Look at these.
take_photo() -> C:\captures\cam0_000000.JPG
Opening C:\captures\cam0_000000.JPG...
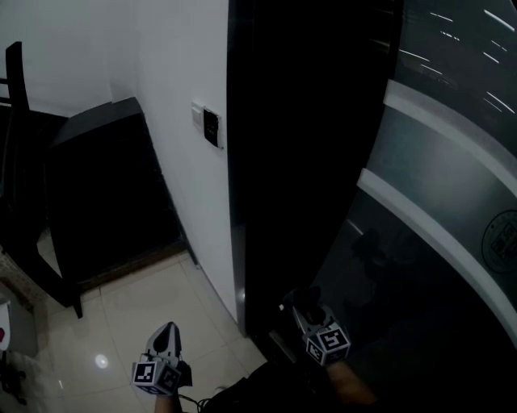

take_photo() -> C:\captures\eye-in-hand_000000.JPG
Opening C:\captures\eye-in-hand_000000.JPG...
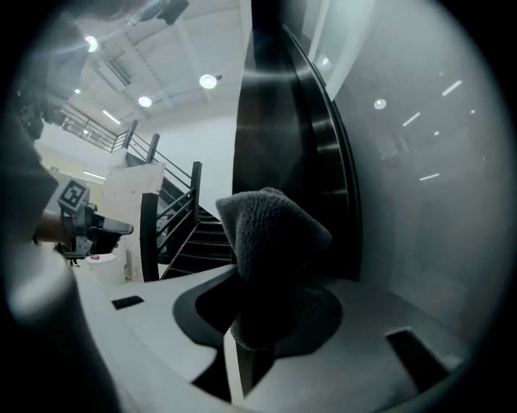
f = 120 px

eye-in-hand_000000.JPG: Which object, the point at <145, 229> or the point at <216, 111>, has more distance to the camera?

point at <216, 111>

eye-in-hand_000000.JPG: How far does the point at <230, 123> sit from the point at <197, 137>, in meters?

1.09

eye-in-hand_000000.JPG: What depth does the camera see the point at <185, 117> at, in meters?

3.32

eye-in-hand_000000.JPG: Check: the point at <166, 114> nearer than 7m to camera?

Yep

